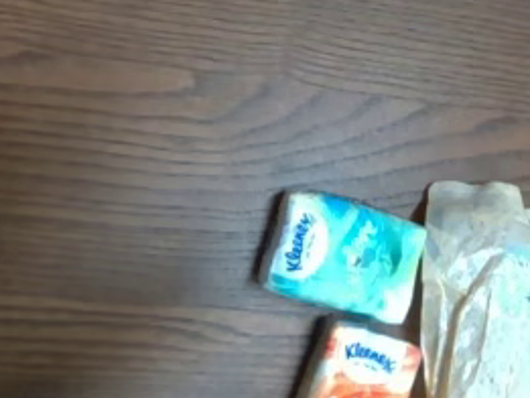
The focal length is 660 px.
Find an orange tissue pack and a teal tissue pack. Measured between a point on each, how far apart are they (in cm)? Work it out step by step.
Orange tissue pack: pixel (352, 394), depth ≈ 33.2 cm
Teal tissue pack: pixel (340, 262), depth ≈ 32.7 cm
Difference across the image ≈ 6.7 cm
Depth difference = 33.2 - 32.7 = 0.5 cm
Total distance = √(difference across the image² + depth difference²) = √(6.7² + 0.5²) = 6.7 cm
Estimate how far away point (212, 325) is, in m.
0.344
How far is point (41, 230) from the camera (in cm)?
32.6
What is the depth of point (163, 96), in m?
0.338
